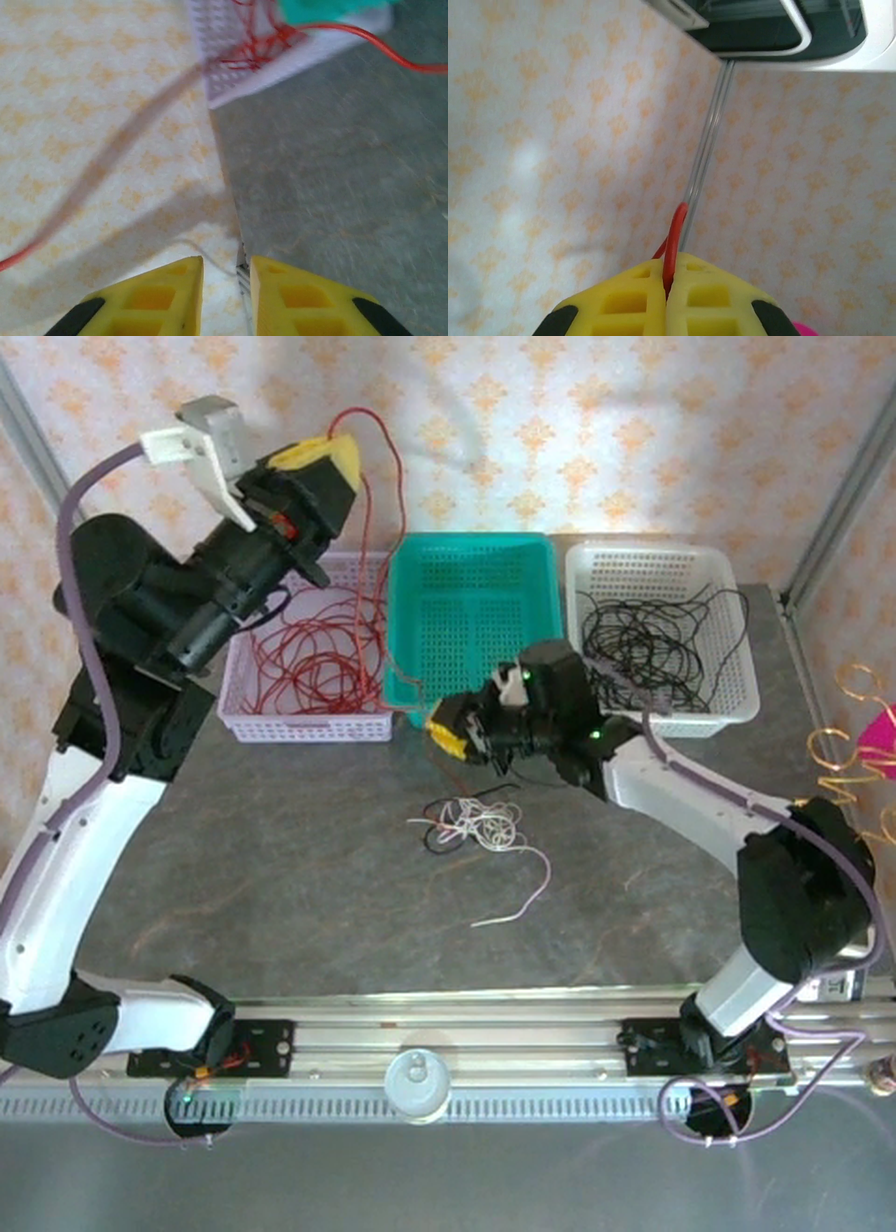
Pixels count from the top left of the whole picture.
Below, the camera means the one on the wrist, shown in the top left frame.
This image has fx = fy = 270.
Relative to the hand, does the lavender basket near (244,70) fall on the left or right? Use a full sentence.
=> To line up with the lavender basket near (244,70), the gripper must shift right.
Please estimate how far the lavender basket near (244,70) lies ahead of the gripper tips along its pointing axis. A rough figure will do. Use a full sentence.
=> Along where the gripper points, the separation between its tips and the lavender basket near (244,70) is 14 in.
